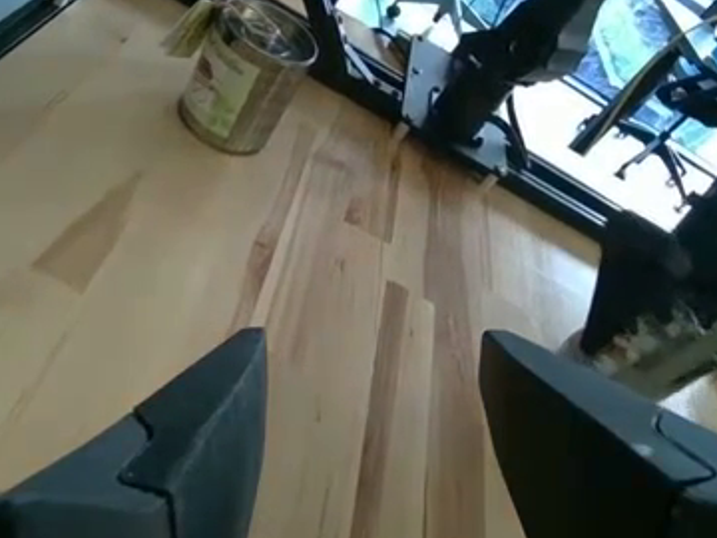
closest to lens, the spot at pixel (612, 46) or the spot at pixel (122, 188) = spot at pixel (122, 188)
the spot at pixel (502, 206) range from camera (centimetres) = 66.2
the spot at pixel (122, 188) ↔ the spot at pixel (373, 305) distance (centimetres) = 19.0
